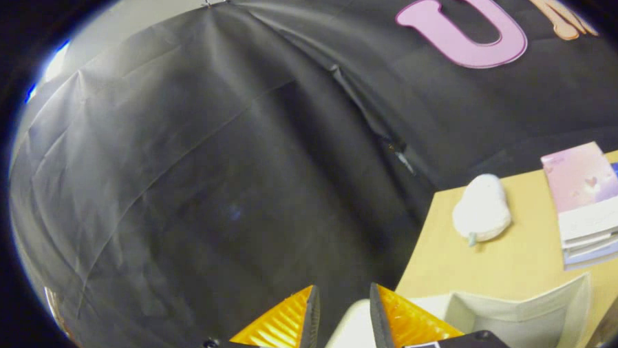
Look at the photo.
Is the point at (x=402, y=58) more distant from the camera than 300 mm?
yes

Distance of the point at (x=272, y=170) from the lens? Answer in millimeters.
561 mm

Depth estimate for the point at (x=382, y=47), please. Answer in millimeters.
556 mm

